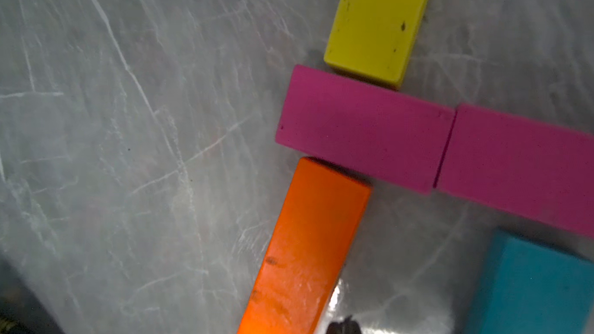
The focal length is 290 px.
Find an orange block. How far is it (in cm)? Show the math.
Pixel: (301, 274)
Edges: (260, 268), (331, 295)
Size in pixels = √((331 - 260)² + (295 - 268)²) = 76 px
Physical size ≈ 2.9 cm
Depth = focal length · physical size / size in pixels = 290 · 2.9 / 76 = 11.1 cm
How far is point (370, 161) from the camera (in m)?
0.102
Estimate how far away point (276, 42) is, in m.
0.123
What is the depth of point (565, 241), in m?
0.103
